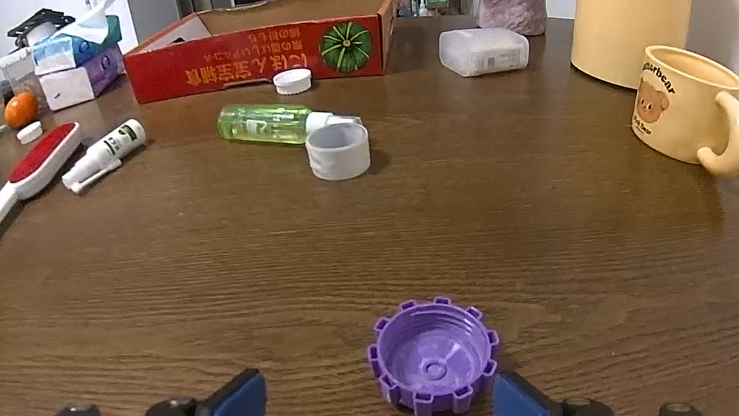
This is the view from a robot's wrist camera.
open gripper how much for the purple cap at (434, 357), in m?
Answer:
It measures about 0.054 m.
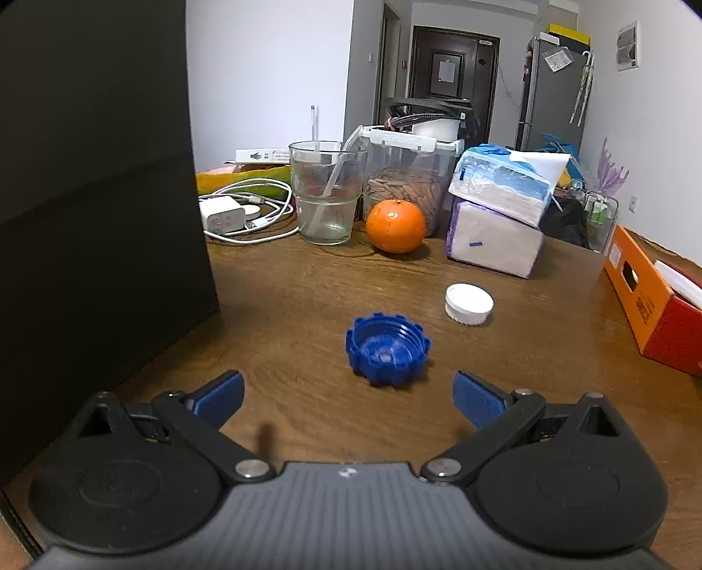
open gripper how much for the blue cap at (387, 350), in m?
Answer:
It measures about 0.054 m.
